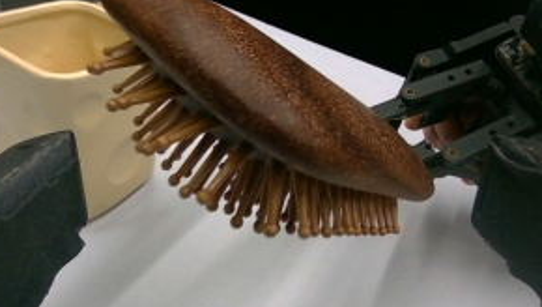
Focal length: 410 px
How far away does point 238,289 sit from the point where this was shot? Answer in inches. Approx. 9.6 inches
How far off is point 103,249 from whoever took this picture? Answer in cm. Approx. 24.5 centimetres
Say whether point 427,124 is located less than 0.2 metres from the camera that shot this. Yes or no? No
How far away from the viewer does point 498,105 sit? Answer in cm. Approx. 22.2 centimetres
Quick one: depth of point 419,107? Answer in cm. Approx. 21.8 centimetres
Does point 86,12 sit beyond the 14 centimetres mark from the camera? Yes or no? Yes
